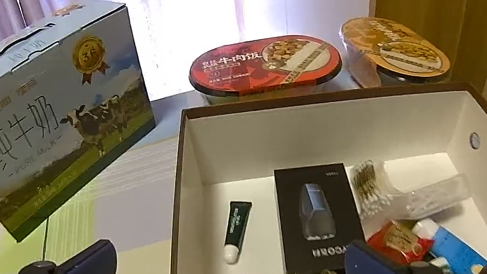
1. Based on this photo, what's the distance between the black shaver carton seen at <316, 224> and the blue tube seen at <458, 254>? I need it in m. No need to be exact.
approximately 0.16 metres
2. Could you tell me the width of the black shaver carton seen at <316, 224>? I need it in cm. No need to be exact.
approximately 8 centimetres
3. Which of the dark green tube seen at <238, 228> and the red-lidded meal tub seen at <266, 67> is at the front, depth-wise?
the dark green tube
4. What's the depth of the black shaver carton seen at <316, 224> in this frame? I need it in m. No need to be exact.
approximately 0.33 metres
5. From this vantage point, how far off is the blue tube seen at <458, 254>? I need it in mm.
approximately 300 millimetres
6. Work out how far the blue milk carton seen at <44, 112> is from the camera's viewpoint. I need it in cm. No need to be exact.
approximately 37 centimetres
